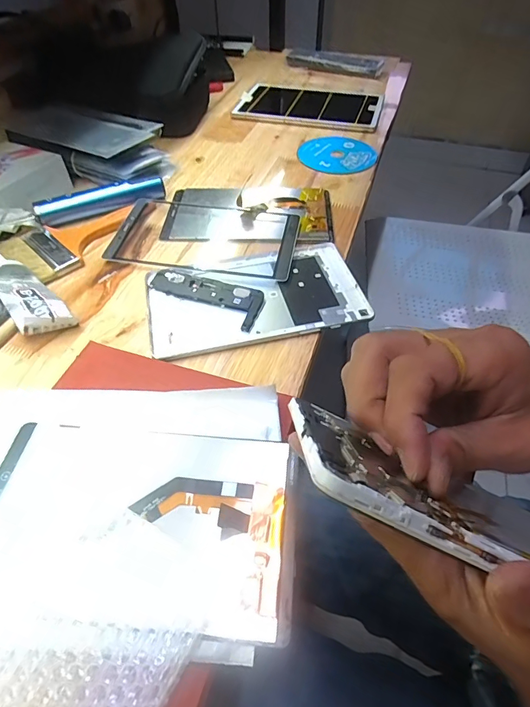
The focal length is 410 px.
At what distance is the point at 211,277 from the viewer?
1.384ft

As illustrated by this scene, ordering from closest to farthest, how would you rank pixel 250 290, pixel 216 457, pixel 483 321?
pixel 216 457, pixel 250 290, pixel 483 321

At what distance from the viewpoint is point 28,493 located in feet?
0.880

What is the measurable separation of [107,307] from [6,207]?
193 mm

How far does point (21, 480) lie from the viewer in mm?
274

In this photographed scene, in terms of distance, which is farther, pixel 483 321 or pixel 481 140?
pixel 481 140

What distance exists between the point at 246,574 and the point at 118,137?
1.675ft

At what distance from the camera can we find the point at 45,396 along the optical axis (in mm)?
319

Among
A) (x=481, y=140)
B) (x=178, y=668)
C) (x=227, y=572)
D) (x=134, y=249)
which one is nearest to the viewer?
(x=178, y=668)

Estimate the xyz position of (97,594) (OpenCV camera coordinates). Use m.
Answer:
(-0.092, 0.133, 0.227)

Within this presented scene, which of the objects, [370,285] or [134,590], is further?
[370,285]

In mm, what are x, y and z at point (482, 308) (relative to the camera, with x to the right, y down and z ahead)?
(425, -88, 804)

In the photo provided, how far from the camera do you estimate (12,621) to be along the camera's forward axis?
8.62 inches

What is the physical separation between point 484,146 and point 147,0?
1.481 metres

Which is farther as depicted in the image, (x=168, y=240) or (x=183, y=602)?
(x=168, y=240)

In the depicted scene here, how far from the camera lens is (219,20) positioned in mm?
1400

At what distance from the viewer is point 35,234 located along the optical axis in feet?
1.504

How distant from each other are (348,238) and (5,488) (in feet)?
1.320

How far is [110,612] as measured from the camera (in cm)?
22.1

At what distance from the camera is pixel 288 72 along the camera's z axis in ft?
2.627

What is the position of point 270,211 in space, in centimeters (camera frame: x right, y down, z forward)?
(0.6, -17.5, 50.7)

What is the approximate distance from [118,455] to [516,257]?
93.5cm

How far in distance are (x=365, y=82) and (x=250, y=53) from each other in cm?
26.8
